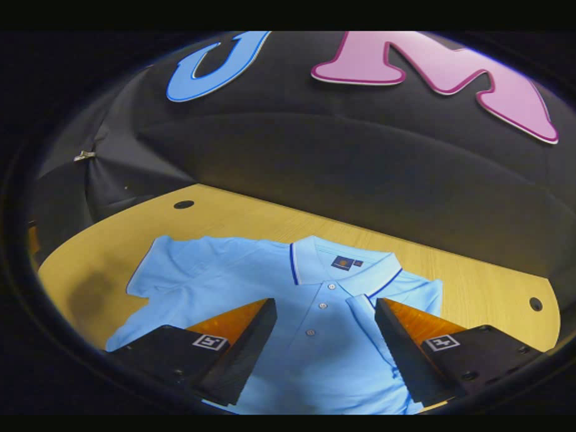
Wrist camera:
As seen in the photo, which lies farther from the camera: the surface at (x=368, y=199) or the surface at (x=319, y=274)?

surface at (x=368, y=199)

